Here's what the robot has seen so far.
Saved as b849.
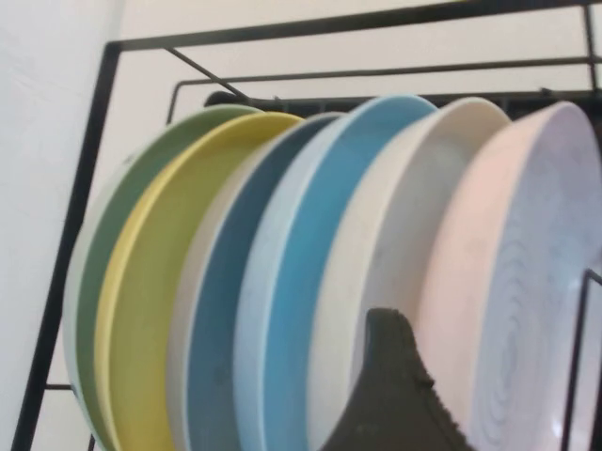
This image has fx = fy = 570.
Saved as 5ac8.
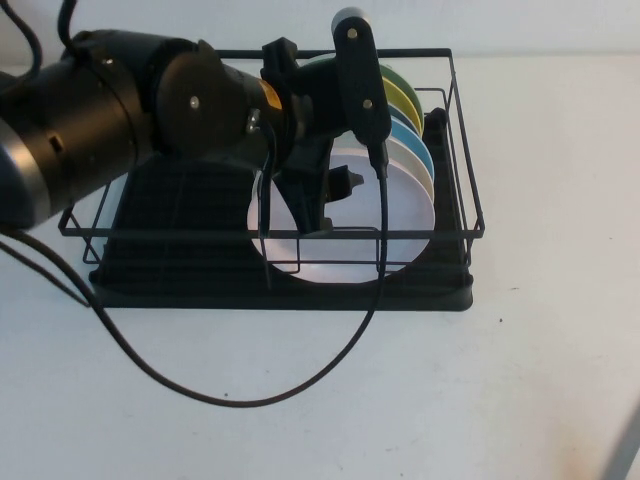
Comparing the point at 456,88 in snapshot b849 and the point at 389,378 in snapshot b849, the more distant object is the point at 456,88 in snapshot b849.
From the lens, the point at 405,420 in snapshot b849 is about 0.075 m away.
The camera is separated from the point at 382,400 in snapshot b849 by 0.078 m.
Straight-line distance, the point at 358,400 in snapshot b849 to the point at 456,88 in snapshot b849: 0.337 m.
